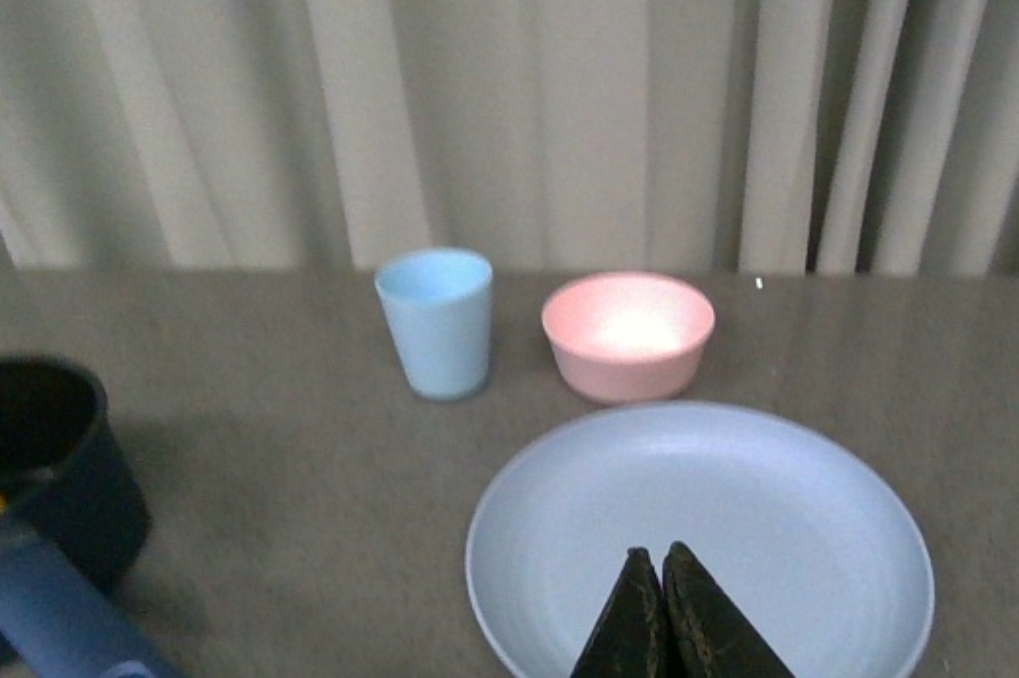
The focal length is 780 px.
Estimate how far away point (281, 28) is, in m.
0.626
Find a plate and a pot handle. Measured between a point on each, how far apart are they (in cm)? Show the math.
Plate: at (804, 537), depth: about 41.7 cm
Pot handle: at (91, 657), depth: about 26.1 cm
Offset across the image: about 28.3 cm
Depth offset = 41.7 - 26.1 = 15.6 cm
Distance = sqrt(offset across the image^2 + depth offset^2) = sqrt(28.3^2 + 15.6^2) = 32.3 cm
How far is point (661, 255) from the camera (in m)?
0.707
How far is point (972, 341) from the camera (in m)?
0.602
